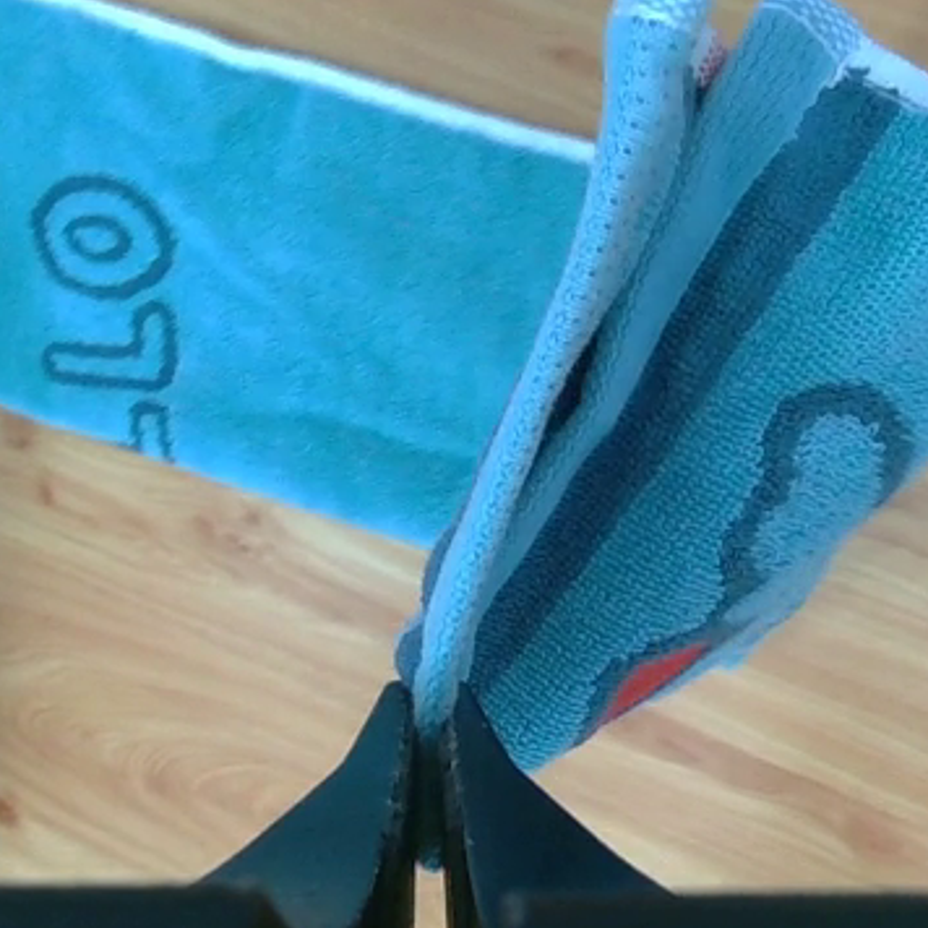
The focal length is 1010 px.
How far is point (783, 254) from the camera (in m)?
0.140
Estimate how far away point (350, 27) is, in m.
0.281
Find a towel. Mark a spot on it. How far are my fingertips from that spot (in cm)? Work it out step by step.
Where the fingertips would meet: pixel (432, 704), depth ≈ 14.9 cm
Towel: pixel (256, 269), depth ≈ 30.3 cm
Ahead = object depth - fingertip depth = 30.3 - 14.9 = 15.4 cm
Right of the fingertips ≈ -5.4 cm
Down from the fingertips ≈ -10.9 cm
Straight-line distance = √(ahead² + right² + down²) = √(15.4² + (-5.4)² + (-10.9)²) = 19.6 cm
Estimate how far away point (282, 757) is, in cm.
36.7
